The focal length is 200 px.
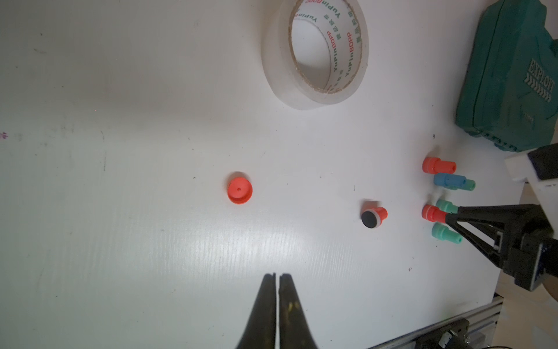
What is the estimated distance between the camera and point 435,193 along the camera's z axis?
35.3 centimetres

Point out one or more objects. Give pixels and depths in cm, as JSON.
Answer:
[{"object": "uncapped red stamp", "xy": [374, 217], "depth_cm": 26.8}, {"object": "loose red cap", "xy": [239, 190], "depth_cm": 20.6}]

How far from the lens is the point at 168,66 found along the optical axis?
6.62 inches

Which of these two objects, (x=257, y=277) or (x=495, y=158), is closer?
(x=257, y=277)

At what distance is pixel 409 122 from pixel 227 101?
0.271 meters

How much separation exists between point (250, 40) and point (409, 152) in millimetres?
277

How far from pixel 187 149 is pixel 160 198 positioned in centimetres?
4.9

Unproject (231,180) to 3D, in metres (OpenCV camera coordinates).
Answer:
(-0.049, 0.007, 0.204)

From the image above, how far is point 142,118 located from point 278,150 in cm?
12.9

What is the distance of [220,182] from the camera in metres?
0.200

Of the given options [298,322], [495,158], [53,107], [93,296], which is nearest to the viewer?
[298,322]

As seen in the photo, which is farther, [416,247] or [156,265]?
[416,247]

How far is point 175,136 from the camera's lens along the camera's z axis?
0.585 ft

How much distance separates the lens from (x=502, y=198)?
464 millimetres

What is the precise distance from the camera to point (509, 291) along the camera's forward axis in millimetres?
566

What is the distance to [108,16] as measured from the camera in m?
0.149

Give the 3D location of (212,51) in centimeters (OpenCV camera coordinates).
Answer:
(-6.1, -10.6, 17.9)

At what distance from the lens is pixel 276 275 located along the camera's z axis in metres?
0.245
